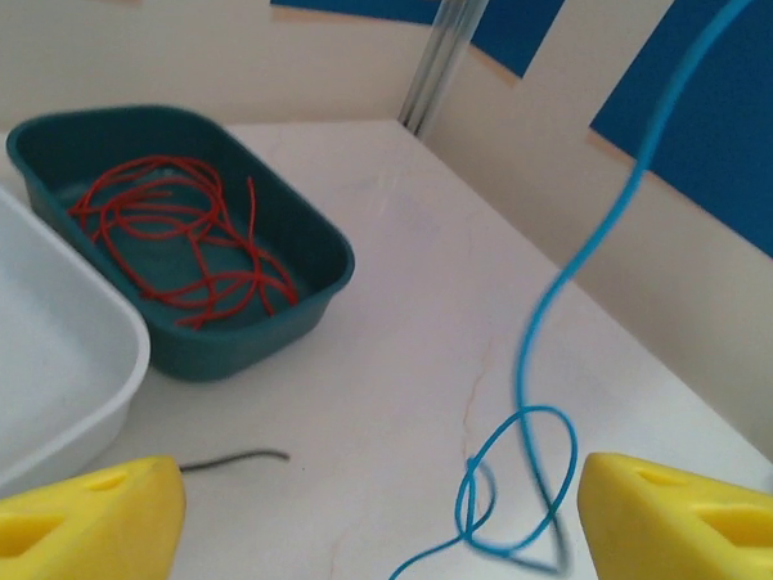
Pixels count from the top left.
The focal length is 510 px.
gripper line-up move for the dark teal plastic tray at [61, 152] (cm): left by 24.3 and up by 0.2
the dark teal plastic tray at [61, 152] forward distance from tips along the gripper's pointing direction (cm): 32.2
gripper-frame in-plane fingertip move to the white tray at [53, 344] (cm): left by 20.2 and down by 9.2
